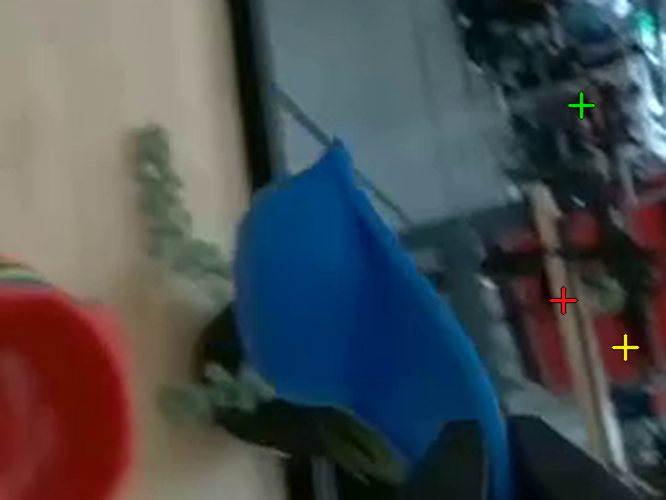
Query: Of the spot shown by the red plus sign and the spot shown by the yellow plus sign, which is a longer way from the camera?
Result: The spot shown by the yellow plus sign.
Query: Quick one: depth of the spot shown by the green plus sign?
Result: 410 centimetres.
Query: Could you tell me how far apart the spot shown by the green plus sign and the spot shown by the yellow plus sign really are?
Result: 146 centimetres.
